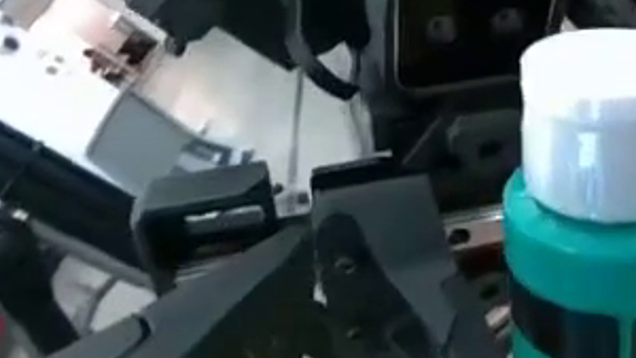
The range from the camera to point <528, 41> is 0.179 m.
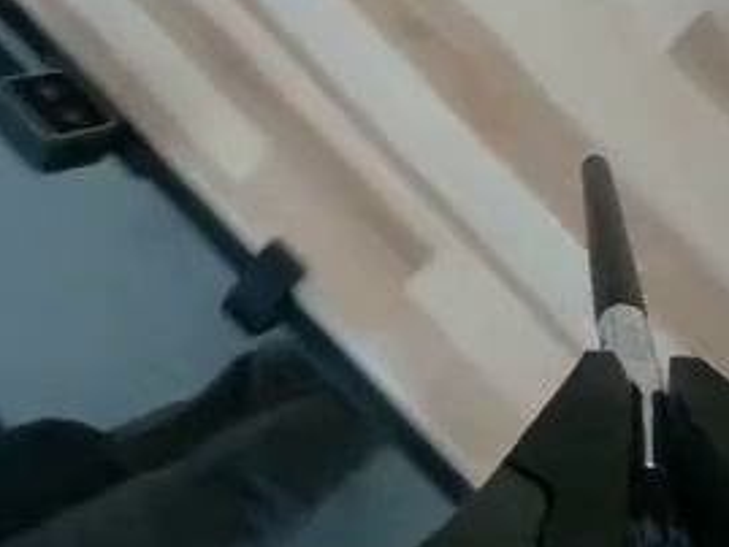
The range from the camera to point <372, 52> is 0.424 m.
